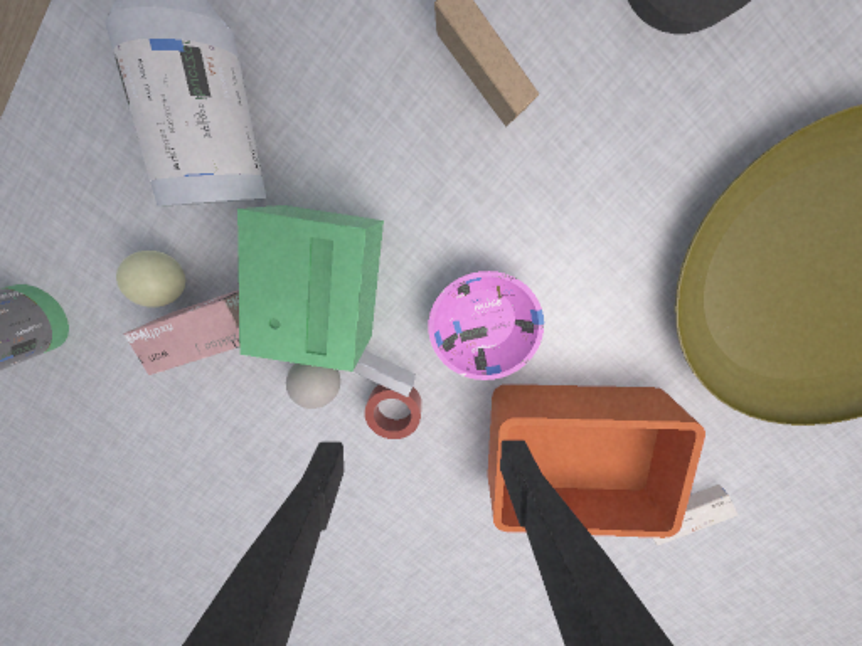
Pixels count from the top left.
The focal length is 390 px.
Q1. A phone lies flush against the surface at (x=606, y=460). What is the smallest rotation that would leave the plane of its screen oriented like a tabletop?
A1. ~0 degrees

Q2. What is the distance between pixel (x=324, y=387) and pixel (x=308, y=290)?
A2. ~0.090 metres

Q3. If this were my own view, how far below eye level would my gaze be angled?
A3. ~71 degrees

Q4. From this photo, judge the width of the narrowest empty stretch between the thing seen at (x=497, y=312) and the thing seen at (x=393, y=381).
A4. ~0.033 metres

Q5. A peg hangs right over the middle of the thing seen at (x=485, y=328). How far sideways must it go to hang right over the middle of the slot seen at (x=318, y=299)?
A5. ~0.115 metres

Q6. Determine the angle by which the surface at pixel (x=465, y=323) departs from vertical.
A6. ~90 degrees

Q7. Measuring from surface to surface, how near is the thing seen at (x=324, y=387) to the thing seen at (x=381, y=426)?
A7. ~0.026 metres

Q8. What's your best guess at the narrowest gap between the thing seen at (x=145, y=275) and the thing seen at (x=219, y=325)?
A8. ~0.008 metres

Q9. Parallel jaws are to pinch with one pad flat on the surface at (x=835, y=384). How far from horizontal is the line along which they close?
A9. ~70 degrees

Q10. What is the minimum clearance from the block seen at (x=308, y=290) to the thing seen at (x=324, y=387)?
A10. ~0.017 metres

